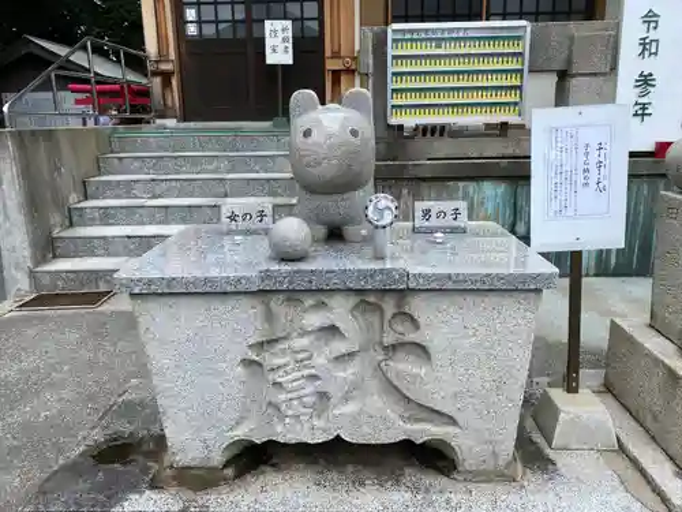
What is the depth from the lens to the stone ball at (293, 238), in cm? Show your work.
Edges: (268, 238), (312, 238)
True size parallel to the image plane ≈ 19.0 cm
Size in pixels = 312 − 268 = 44 px
Focal length ≈ 550 px
Depth = focal length × true size ÷ size in pixels = 550 × 19.0 ÷ 44 = 237.5 cm
